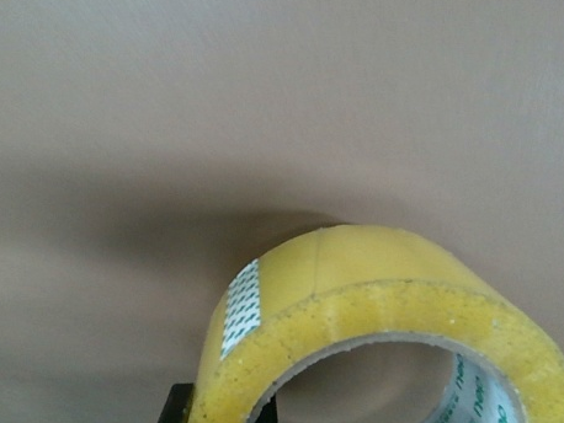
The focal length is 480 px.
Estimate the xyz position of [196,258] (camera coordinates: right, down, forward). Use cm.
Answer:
(-3.0, 1.7, 16.6)

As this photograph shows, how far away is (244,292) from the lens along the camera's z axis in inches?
5.52

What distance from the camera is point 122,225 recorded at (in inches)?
6.17

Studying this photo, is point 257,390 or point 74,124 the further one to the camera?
point 74,124

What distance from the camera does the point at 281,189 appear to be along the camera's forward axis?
0.166 m

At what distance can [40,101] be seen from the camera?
141mm

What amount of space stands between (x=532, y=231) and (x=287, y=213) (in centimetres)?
10.1

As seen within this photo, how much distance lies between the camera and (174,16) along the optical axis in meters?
0.144

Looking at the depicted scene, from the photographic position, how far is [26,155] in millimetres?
144

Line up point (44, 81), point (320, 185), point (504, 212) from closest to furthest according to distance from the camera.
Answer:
point (44, 81)
point (320, 185)
point (504, 212)

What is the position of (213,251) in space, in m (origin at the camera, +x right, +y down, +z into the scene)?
(-0.024, 0.014, 0.166)

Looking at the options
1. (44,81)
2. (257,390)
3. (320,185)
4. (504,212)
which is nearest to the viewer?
(257,390)

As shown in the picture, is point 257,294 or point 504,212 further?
point 504,212

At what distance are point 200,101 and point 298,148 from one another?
0.036 metres

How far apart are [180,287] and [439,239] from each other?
0.099 m

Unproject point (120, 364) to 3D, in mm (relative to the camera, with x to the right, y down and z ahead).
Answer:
(-59, 56, 168)

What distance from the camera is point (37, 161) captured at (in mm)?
145

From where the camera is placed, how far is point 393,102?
0.548ft

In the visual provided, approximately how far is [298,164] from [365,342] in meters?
0.069

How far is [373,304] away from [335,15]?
94 mm

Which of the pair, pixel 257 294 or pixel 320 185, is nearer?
pixel 257 294

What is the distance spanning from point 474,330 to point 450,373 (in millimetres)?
77

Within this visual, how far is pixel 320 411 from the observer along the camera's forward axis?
0.189 metres
